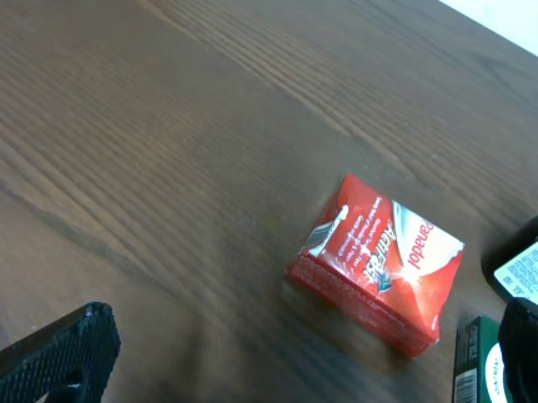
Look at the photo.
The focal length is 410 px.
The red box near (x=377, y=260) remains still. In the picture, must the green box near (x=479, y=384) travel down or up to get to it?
up
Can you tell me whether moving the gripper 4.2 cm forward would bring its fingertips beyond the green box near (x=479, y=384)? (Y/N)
N
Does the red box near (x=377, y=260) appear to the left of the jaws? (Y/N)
N
